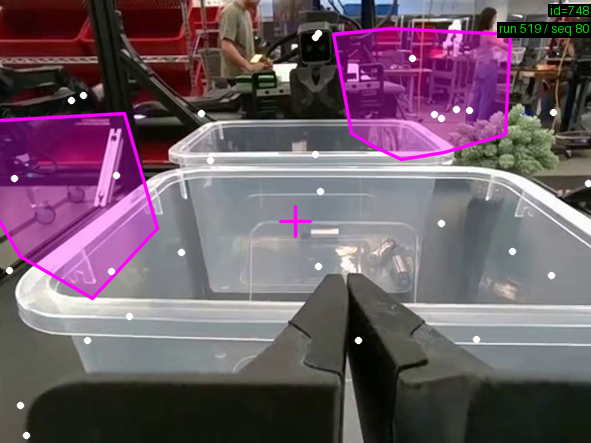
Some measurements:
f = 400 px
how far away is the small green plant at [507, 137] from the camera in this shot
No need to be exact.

57 centimeters

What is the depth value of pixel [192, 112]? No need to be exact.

78 centimeters

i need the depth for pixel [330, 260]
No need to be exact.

31 centimeters

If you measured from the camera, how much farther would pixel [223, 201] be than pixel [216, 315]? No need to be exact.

16 centimeters

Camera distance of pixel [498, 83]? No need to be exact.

476 centimeters

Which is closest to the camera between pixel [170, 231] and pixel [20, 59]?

Pixel [170, 231]

